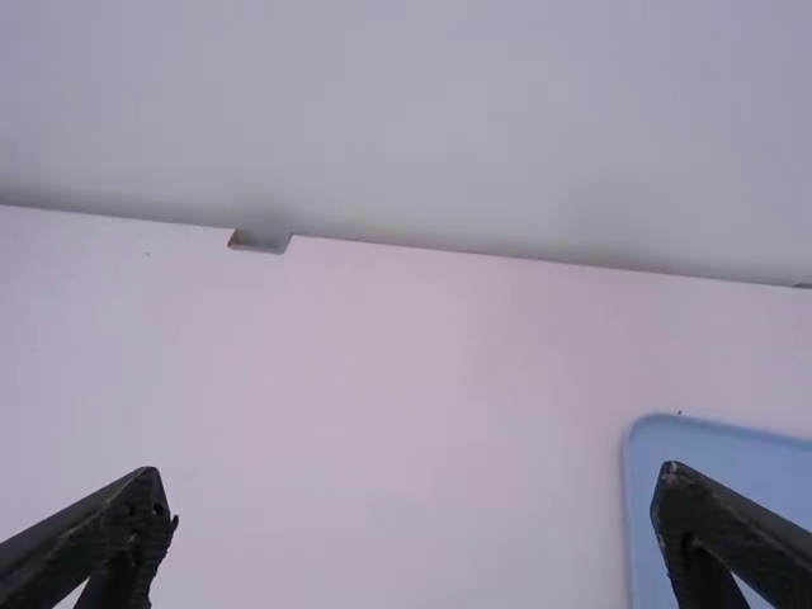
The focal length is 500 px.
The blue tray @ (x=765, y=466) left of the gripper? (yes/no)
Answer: No
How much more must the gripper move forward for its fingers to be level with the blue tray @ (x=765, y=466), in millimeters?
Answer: 213
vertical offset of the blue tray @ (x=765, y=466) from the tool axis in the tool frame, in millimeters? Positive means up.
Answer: -194
